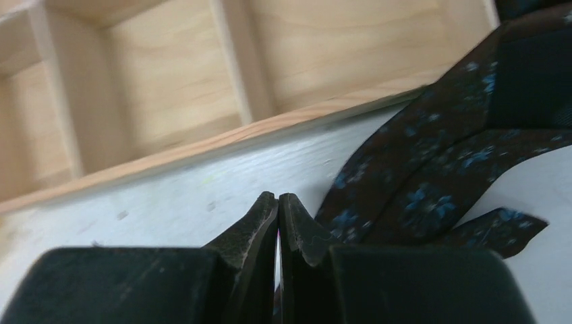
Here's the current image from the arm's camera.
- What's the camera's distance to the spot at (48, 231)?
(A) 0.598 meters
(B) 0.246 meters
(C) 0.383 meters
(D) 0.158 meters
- B
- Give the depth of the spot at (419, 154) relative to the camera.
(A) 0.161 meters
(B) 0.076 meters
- A
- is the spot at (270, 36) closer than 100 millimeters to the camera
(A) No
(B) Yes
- A
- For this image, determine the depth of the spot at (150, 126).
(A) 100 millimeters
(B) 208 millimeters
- B
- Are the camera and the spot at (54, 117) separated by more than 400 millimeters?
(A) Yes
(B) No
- B
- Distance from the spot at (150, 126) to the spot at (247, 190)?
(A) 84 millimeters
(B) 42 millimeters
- A
